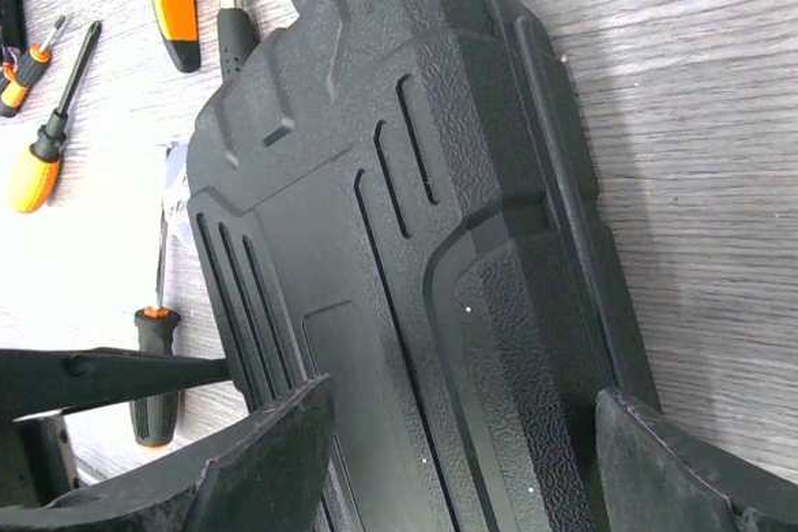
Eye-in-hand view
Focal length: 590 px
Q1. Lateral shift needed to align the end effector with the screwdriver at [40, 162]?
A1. The left/right displacement of the screwdriver at [40, 162] relative to the tool tip is 31.0 cm to the left.

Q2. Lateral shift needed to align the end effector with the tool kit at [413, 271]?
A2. The left/right displacement of the tool kit at [413, 271] relative to the tool tip is 1.3 cm to the left.

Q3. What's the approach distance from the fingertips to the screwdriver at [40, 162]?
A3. Depth-wise, along the approach, the screwdriver at [40, 162] lies in front of the fingers by 27.5 cm.

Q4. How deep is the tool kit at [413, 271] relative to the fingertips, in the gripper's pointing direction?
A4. In the pointing direction, the distance still to close between the jaws and the tool kit at [413, 271] is 2.9 cm.

